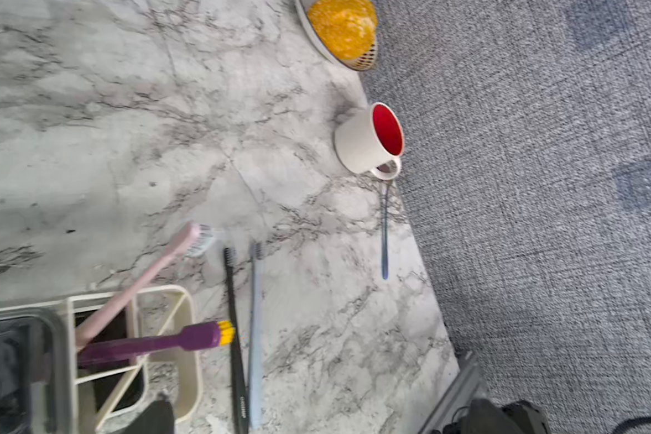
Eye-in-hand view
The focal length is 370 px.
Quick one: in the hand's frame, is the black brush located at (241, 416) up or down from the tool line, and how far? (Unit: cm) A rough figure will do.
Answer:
Shift 25 cm down.
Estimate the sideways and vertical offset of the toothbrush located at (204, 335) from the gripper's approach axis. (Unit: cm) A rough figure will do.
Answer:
Move the gripper 5 cm left and 5 cm down.
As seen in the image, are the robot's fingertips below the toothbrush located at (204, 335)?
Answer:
Yes.
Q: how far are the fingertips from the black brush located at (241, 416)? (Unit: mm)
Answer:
approx 311 mm
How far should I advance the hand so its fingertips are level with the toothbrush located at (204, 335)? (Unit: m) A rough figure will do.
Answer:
That'd be 0.07 m.
